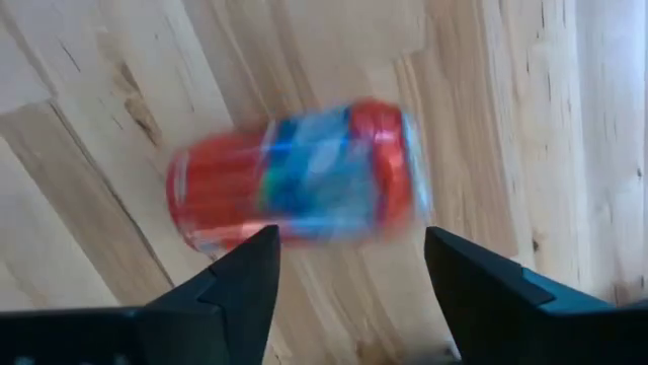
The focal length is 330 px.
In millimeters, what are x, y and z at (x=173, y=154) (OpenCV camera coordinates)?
(-99, -19, 208)

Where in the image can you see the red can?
(299, 188)

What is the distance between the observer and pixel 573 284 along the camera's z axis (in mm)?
272

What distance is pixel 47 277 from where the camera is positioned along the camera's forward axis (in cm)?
22.8

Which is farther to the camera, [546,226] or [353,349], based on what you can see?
[353,349]

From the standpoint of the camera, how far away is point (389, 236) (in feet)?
0.793

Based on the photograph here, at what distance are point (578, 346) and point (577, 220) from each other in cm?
25.4

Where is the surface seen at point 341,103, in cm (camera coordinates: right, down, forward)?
(0.8, -5.0, 20.7)

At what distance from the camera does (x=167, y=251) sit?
0.754 feet

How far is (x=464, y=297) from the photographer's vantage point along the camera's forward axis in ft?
0.268

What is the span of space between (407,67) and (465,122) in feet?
0.178

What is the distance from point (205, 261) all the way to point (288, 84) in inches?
5.39

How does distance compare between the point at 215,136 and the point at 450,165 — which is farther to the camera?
the point at 450,165

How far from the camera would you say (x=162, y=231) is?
22.5 centimetres

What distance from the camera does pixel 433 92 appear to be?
0.689 feet

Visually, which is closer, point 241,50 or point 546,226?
point 241,50

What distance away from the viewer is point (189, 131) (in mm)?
204
